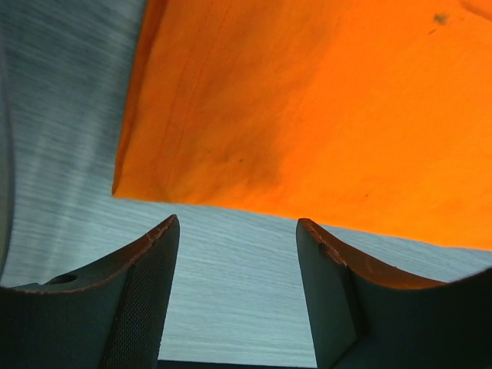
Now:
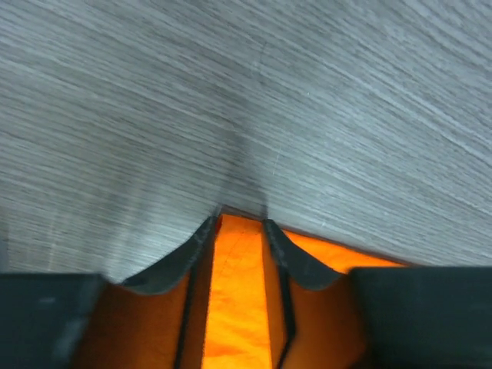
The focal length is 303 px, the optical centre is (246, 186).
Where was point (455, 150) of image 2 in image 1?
out of view
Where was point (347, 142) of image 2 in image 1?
out of view
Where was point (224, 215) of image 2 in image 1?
out of view
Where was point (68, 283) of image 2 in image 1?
on the gripper
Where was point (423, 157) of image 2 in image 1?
out of view
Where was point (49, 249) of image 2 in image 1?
out of view
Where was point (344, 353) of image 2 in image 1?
on the gripper
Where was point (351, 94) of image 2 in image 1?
out of view
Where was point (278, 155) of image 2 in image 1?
out of view
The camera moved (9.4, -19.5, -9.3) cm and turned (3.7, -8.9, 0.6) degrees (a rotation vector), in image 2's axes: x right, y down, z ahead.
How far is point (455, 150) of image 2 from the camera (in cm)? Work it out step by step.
In image 1: out of view, so can't triangulate
Estimated depth ~ 14.6 cm
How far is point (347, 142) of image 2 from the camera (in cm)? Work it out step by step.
In image 1: out of view, so can't triangulate
Estimated depth ~ 13.8 cm
